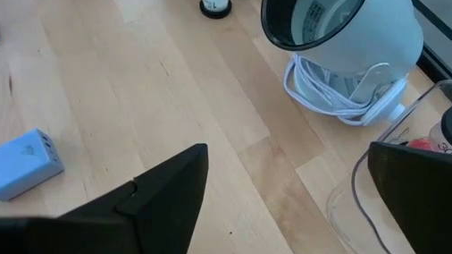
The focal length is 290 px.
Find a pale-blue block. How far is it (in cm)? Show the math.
Location: (19, 165)
Opposite edges: (6, 143), (28, 189)
Size in pixels = sqrt((28 - 6)**2 + (189 - 143)**2) = 51 px
True size ~ 4.9 cm
Distance from the camera = focal length * true size / size in pixels = 290 * 4.9 / 51 = 27.9 cm
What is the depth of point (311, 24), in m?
0.323
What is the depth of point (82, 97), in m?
0.339
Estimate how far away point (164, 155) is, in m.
0.318
